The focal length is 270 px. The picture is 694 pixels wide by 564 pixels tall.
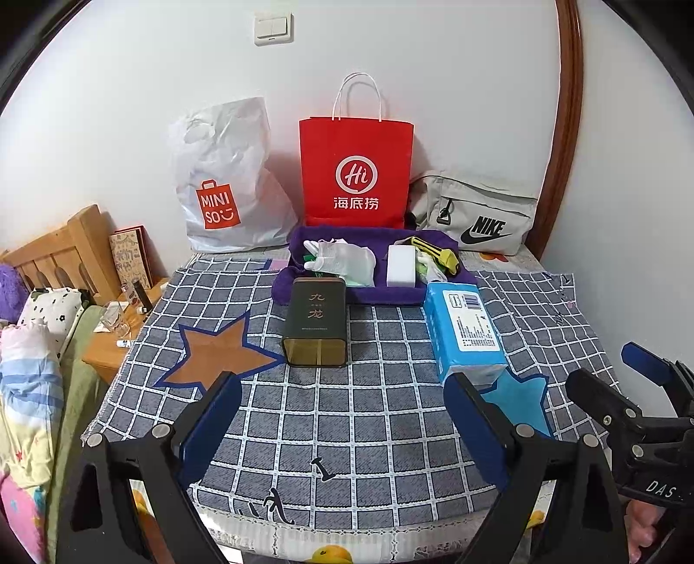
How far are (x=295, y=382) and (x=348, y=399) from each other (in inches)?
2.92

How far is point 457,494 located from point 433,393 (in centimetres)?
14.0

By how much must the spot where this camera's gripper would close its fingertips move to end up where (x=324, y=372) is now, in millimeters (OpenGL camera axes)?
(-25, -61, -220)

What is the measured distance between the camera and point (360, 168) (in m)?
0.497

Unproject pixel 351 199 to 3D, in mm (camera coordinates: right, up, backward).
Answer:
(18, 220, -544)

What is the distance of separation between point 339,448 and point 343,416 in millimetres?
41

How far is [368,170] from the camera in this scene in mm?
499

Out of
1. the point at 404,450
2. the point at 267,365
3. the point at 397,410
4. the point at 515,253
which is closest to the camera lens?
the point at 404,450

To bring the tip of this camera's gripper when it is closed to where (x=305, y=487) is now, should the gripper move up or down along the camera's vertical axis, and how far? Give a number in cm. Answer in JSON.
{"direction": "down", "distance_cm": 16.4}

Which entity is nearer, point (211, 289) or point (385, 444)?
point (385, 444)

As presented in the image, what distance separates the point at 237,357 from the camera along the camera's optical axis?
358 mm

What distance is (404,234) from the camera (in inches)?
22.71

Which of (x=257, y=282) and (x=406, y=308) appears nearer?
(x=406, y=308)

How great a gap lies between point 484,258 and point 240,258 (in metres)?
0.568

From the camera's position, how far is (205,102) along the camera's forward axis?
45.4cm

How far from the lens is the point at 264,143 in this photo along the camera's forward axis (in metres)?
0.417

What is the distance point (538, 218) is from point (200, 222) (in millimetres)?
951

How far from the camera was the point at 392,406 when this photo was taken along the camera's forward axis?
314 mm

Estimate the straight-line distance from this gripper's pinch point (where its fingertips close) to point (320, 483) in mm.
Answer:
195

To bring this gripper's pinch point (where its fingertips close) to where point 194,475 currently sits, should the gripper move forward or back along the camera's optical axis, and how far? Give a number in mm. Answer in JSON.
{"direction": "back", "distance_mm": 69}

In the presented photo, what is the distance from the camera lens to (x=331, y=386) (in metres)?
0.334

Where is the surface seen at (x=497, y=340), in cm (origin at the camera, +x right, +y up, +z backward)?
(21.5, -5.4, -32.3)

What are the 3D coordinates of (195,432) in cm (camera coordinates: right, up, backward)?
(-4.7, -4.2, -6.8)

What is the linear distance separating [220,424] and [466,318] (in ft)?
1.135

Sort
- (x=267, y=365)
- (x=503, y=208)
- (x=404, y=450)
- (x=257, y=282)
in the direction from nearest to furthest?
(x=404, y=450) → (x=267, y=365) → (x=257, y=282) → (x=503, y=208)

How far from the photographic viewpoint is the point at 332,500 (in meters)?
0.224
